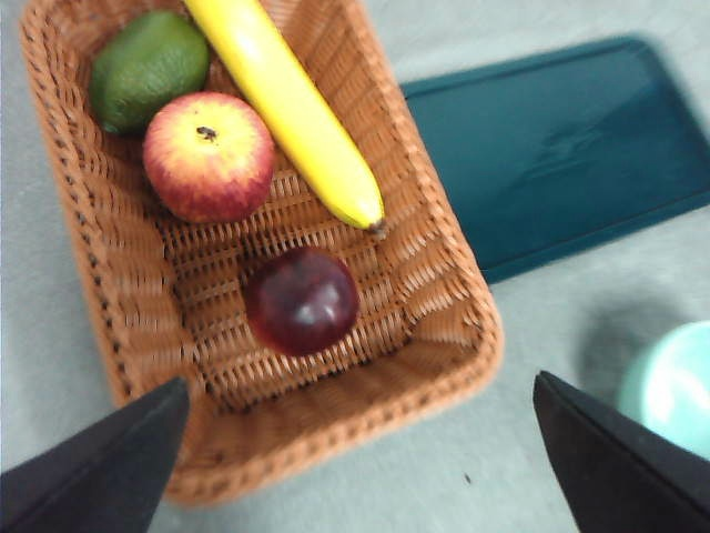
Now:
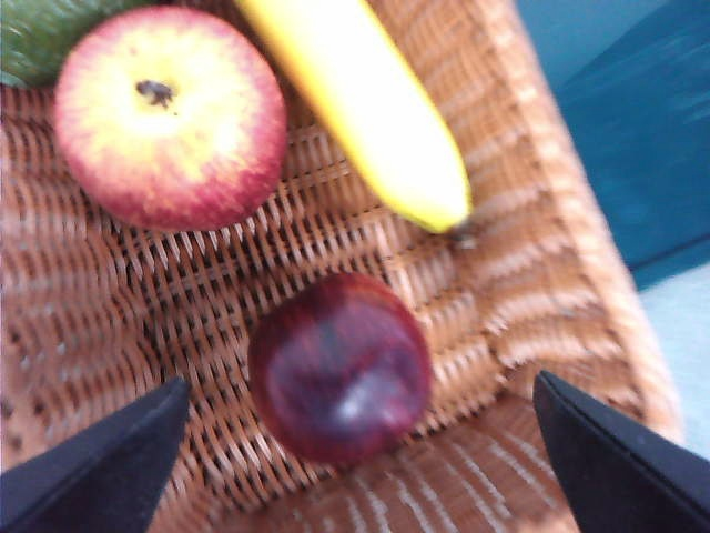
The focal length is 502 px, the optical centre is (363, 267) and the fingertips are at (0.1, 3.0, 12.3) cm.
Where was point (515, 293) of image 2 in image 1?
[413, 271]
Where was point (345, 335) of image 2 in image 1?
[307, 267]
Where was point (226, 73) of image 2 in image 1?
[245, 126]
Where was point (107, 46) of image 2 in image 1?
[180, 108]
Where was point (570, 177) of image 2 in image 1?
[437, 194]
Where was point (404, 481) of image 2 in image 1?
[342, 386]
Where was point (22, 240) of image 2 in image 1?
[113, 219]
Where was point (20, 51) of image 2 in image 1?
[121, 112]
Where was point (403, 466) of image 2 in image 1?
[341, 380]
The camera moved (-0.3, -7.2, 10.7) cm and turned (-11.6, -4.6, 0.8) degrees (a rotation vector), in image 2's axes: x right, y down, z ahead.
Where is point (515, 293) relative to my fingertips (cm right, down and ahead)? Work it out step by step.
Match in image 1: (413, 271)
Lens distortion: small
Corrected for the turn = (413, 271) rotated by (11.6, 4.6, -0.8) degrees = (455, 166)
Parallax in y = 166 - 293 = -127 px
Pixels from centre = 166 - 267 = -101 px
Depth = (focal length * move down - pixels from centre * move ahead) / parallax = (502 * (-7.2) - (-101) * 10.7) / (-127) = (-3614.4 - (-1080.7)) / (-127) = -2533.7 / (-127) = 20.0 cm
Right of the camera = (x - centre x) * depth / focal length = (515 - 363) * 20.0 / 502 = 6.1 cm
Down from the camera = (y - centre y) * depth / focal length = (293 - 267) * 20.0 / 502 = 1.0 cm
Offset = (right, down, depth) - fingertips = (6.1, 1.0, 20.0) - (0.1, 3.0, 12.3) = (6.0, -2.0, 7.7) cm
Is that point where the fingertips would close? no
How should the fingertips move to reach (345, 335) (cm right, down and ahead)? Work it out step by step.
Match in image 1: (307, 267)
Lens distortion: small
Corrected for the turn = (307, 267) rotated by (11.6, 4.6, -0.8) degrees = (346, 165)
Parallax in y = 165 - 335 = -170 px
Pixels from centre = 165 - 267 = -102 px
Depth = (focal length * move down - pixels from centre * move ahead) / parallax = (502 * (-7.2) - (-102) * 10.7) / (-170) = (-3614.4 - (-1091.4)) / (-170) = -2523 / (-170) = 14.8 cm
Right of the camera = (x - centre x) * depth / focal length = (345 - 363) * 14.8 / 502 = -0.5 cm
Down from the camera = (y - centre y) * depth / focal length = (335 - 267) * 14.8 / 502 = 2.0 cm
Offset = (right, down, depth) - fingertips = (-0.5, 2.0, 14.8) - (0.1, 3.0, 12.3) = (-0.6, -1.0, 2.5) cm
Is that point where the fingertips would close? no
